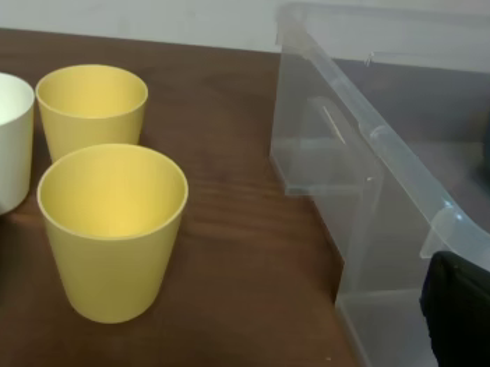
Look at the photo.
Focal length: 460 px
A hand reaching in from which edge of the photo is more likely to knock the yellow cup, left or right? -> left
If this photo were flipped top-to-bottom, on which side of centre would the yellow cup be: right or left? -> left
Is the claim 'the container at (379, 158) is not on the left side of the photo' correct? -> yes
